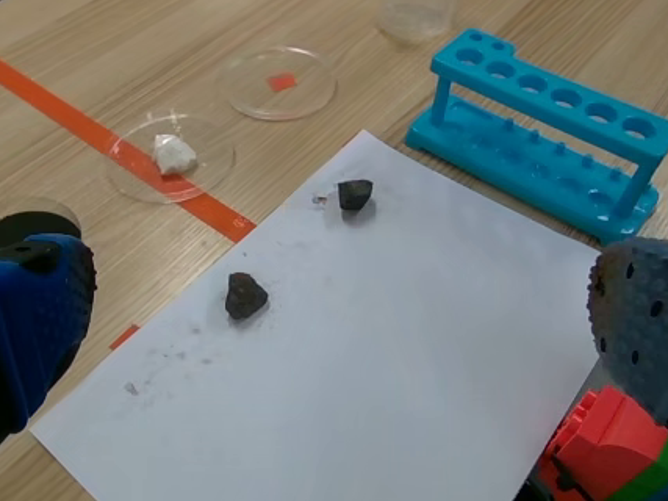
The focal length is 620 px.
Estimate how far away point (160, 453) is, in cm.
31.2
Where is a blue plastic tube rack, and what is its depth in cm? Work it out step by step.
Position in the image: (606, 202)
Edge pixels: (513, 195), (569, 81)
Apparent size = sqrt((569 - 513)^2 + (195 - 81)^2) = 127 px
Physical size ≈ 7.8 cm
Distance = focal length * physical size / apparent size = 620 * 7.8 / 127 = 38.1 cm
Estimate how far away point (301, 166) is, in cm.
44.1
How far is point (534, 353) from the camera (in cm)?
34.6
